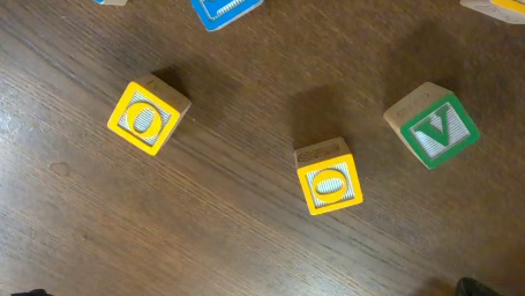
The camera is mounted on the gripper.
> Is the breadth of the cube located at (325, 163) smaller than 2 centimetres? Yes or no?
no
> distance from camera to the cube located at (325, 163)?
19.9 centimetres
